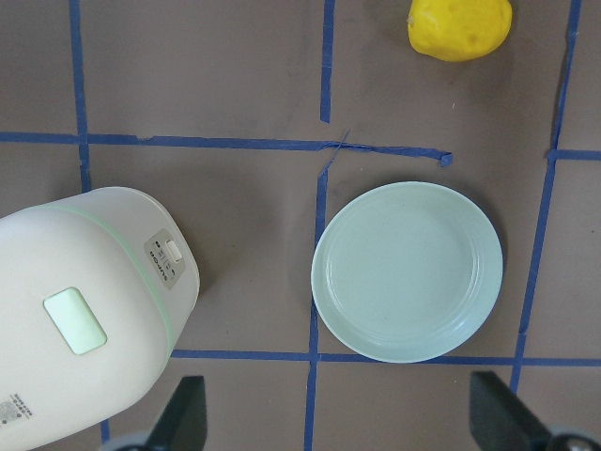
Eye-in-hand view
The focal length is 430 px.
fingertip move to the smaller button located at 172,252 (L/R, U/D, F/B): left: 129 mm, up: 13 mm and forward: 230 mm
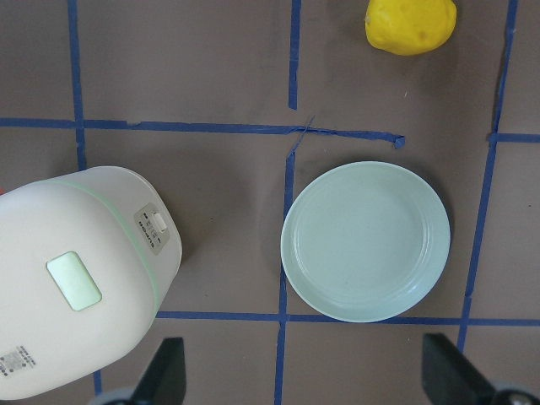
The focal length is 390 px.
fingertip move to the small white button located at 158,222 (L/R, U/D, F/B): left: 128 mm, up: 17 mm and forward: 237 mm
